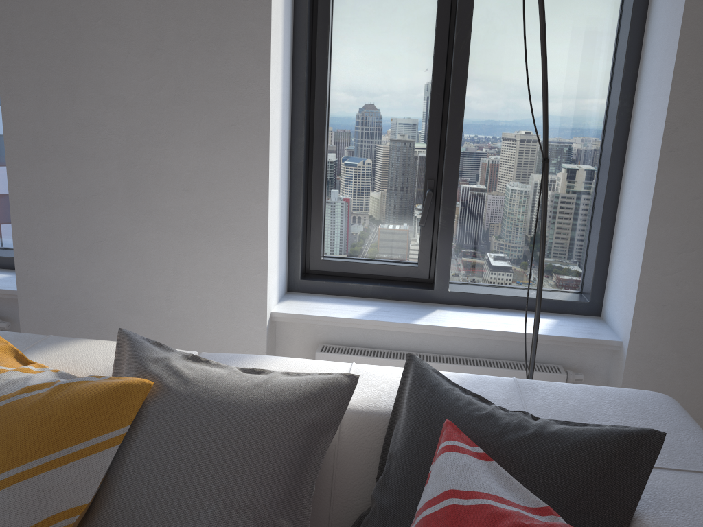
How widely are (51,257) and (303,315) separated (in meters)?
0.99

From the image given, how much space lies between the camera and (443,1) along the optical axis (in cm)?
234

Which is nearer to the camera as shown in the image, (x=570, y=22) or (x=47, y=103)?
(x=47, y=103)

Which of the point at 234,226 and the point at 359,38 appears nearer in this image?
the point at 234,226

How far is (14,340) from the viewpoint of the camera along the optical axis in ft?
5.31

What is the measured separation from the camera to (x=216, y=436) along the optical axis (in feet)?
3.81

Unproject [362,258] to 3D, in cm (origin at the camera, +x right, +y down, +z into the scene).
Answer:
(5, -2, 266)

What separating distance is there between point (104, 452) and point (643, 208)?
6.00 feet

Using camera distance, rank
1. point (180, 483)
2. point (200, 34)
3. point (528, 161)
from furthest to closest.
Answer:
1. point (528, 161)
2. point (200, 34)
3. point (180, 483)

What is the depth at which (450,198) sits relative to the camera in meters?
2.43

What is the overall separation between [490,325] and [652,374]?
58cm

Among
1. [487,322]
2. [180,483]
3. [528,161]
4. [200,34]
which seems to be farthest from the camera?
[528,161]

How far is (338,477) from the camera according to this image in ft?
4.32

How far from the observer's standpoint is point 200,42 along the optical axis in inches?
81.7

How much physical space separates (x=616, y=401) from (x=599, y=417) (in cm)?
11

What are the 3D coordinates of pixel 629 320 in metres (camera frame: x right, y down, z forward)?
(0.98, 0.20, 2.14)

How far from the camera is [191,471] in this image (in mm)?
1140

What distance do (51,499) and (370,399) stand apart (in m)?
0.66

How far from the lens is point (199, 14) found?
2055 millimetres

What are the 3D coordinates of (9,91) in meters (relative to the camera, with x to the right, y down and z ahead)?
(-1.23, -0.62, 2.20)

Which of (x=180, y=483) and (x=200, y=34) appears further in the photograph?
(x=200, y=34)

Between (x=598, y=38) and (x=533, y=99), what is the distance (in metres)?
0.32

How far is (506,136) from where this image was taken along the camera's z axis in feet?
8.12
